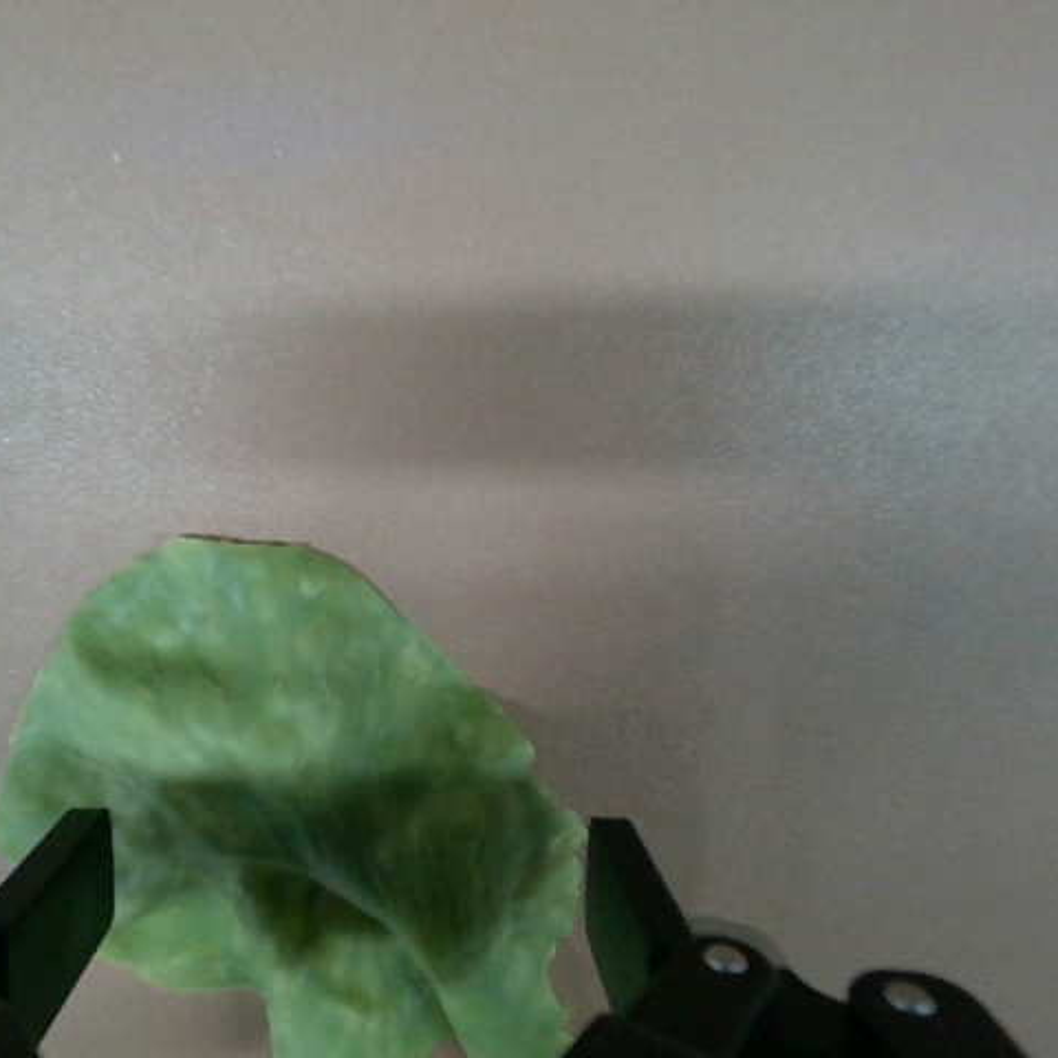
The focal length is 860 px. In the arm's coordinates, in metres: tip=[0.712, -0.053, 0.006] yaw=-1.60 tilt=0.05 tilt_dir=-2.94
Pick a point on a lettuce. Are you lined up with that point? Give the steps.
Lettuce: pixel (292, 805)
Spot straight below the gripper: (350, 861)
Offset right in the image ≈ -0.010 m
Offset up in the image ≈ 0.014 m
Image right, in the arm's axes = (cos(yaw), sin(yaw)) = (cos(-1.60), sin(-1.60)) = (-0.029, -1.000)
Image up, in the arm's axes = (-sin(yaw), cos(yaw)) = (1.000, -0.029)
Move = offset right * image right + offset up * image up = -0.010 * (-0.029, -1.000) + 0.014 * (1.000, -0.029) = (0.014, 0.010) m
Goal = tip + move = (0.712, -0.053) + (0.014, 0.010) = (0.726, -0.043) m
Length of the move = sqrt(0.014^2 + 0.010^2) = 0.017 m
Lined up (within 0.02 m)? 0.017 < 0.02, so yes
